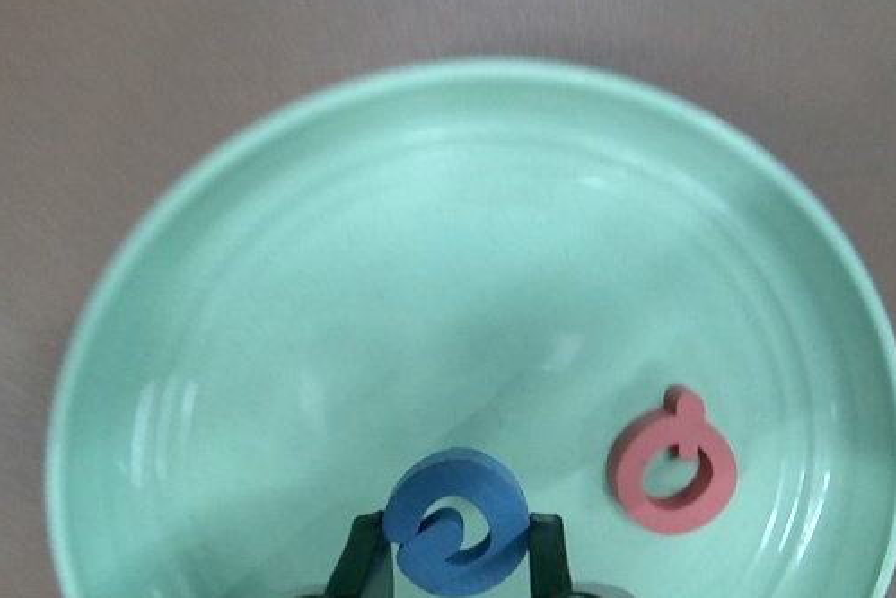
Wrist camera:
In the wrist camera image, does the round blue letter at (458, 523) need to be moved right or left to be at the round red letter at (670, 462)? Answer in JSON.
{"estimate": "right"}

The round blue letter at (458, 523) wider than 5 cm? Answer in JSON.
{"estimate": false}

